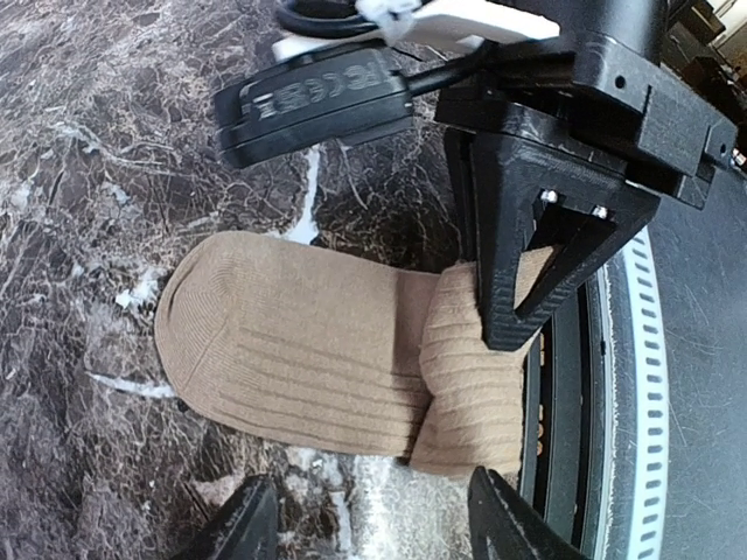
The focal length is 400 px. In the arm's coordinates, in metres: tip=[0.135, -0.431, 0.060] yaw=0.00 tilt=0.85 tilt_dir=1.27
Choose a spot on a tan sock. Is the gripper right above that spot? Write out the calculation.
Tan sock: pixel (288, 341)
Where the gripper would land: (330, 476)
Offset right in the picture: about -0.017 m
Offset up in the picture: about 0.050 m
Picture right, in the arm's axes = (cos(yaw), sin(yaw)) = (cos(0.00), sin(0.00)) = (1.000, 0.000)
Picture up, in the arm's axes = (-sin(yaw), cos(yaw)) = (0.000, 1.000)
Move = offset right * picture right + offset up * picture up = -0.017 * (1.000, 0.000) + 0.050 * (0.000, 1.000) = (-0.017, 0.050) m
New position = tip + move = (0.135, -0.431) + (-0.017, 0.050) = (0.118, -0.381) m
Distance to move = sqrt((-0.017)^2 + 0.050^2) = 0.053 m
Lined up (within 0.02 m)? 0.053 >= 0.02, so no
